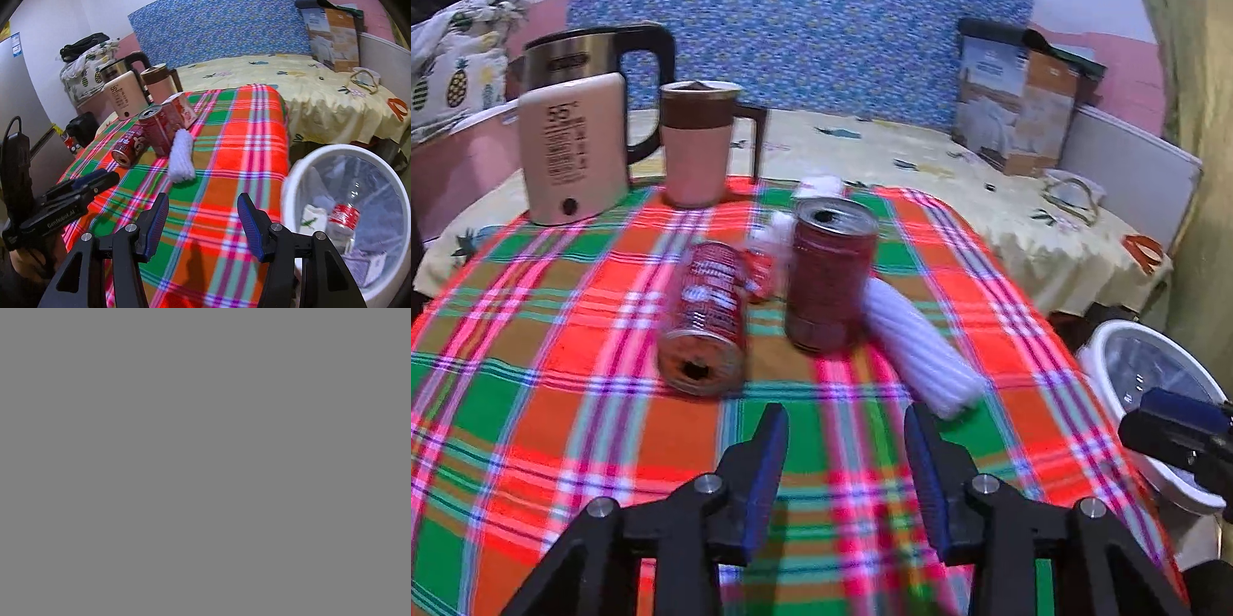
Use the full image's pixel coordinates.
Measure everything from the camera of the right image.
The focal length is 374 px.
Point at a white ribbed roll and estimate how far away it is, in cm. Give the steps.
Position in the image: (920, 353)
Edges: (895, 370), (936, 328)
Apparent size = sqrt((936 - 895)^2 + (370 - 328)^2) = 59 px
Physical size: about 3.6 cm
Depth = focal length * physical size / apparent size = 374 * 3.6 / 59 = 22.8 cm
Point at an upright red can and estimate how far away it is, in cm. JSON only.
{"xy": [830, 281], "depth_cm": 20.5}
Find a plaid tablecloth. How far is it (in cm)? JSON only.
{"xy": [548, 384], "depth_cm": 17.1}
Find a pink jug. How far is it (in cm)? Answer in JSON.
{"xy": [696, 143], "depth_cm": 33.3}
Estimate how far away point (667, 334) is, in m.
0.168
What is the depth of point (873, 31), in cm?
114.0
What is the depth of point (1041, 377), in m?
0.249
